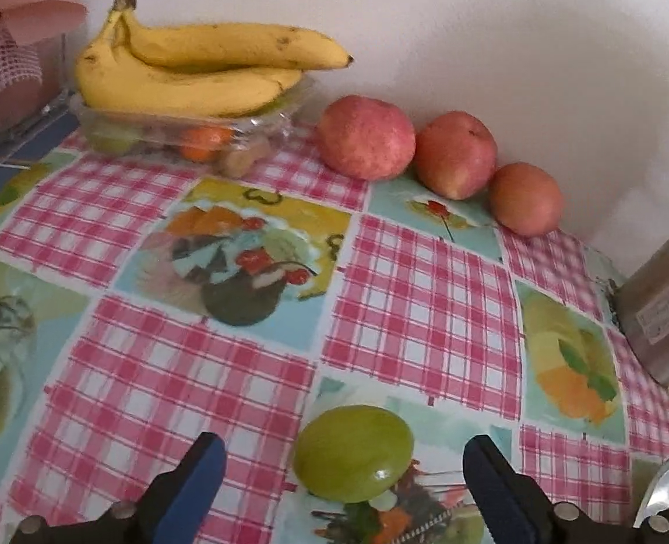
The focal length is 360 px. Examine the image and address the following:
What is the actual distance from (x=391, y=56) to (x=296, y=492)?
33.6cm

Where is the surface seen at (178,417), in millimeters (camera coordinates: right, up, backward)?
(-70, -61, -137)

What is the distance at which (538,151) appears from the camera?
307mm

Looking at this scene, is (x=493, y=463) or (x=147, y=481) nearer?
(x=493, y=463)

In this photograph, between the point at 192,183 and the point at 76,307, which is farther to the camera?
the point at 192,183

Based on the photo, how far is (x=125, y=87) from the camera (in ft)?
0.65

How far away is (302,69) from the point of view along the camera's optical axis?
0.26 meters

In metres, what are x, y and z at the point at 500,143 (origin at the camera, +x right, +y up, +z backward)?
(0.162, 0.135, -0.315)

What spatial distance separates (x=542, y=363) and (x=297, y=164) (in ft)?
0.78

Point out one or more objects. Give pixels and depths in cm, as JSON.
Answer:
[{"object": "green fruit", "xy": [354, 459], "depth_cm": 11.5}, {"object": "bananas", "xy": [196, 67], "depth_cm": 23.9}]

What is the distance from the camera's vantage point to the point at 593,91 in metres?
0.25

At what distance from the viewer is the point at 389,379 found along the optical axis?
0.570 feet

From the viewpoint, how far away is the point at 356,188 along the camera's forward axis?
27.9 centimetres

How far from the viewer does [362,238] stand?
23.5 centimetres

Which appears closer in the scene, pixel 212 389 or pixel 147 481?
pixel 147 481

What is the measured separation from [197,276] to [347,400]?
0.341 feet

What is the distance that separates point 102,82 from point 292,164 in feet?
0.55

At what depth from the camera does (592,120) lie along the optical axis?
0.871 feet
